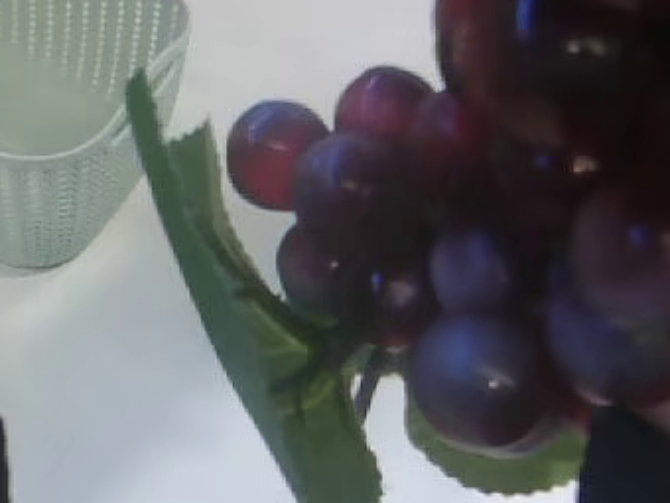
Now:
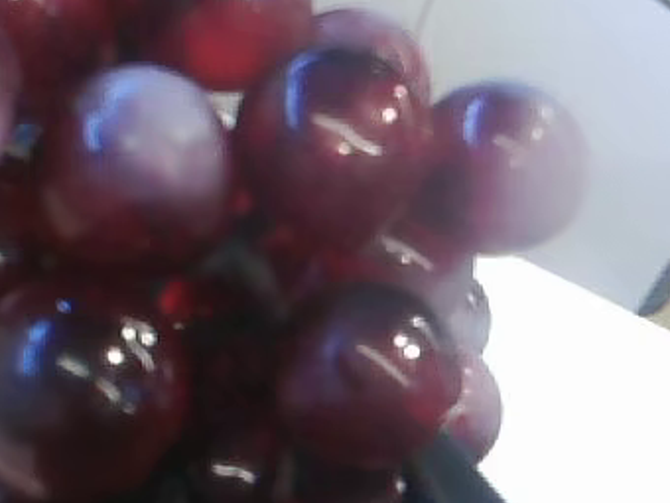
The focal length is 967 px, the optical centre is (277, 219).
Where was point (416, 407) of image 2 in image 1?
moved
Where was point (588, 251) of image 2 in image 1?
hidden
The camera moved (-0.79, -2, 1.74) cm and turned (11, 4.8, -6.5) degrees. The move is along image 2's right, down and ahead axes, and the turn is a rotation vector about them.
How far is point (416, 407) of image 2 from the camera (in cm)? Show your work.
In image 1: it moved, so can't triangulate
Estimated depth: about 9.0 cm
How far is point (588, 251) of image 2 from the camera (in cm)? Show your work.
In image 1: hidden, so can't triangulate
Estimated depth: about 123.4 cm
